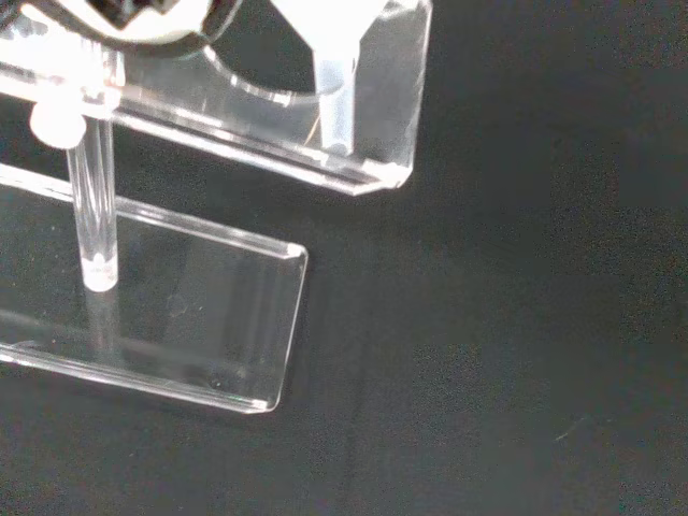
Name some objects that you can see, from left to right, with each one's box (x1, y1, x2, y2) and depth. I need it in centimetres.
clear acrylic rack: [0, 0, 431, 413]; 32.2 cm
white ball: [30, 102, 86, 149]; 18.9 cm

